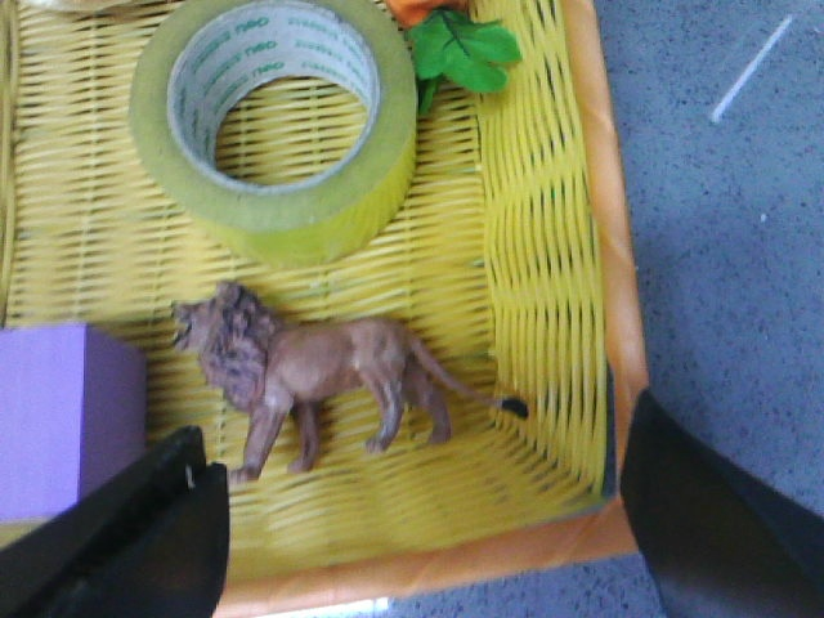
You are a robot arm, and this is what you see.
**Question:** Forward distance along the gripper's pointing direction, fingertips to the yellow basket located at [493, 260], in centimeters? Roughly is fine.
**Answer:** 17 cm

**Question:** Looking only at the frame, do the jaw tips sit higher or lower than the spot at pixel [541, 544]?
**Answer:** higher

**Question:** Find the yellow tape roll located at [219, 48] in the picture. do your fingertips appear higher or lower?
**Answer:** lower

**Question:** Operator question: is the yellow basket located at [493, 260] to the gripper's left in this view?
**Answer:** no

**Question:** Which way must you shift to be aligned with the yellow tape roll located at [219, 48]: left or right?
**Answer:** left

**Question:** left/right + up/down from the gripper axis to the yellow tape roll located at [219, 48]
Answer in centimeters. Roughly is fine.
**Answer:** 8 cm to the left / 7 cm up

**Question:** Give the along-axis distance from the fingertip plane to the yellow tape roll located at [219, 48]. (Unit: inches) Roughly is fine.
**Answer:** 7 in

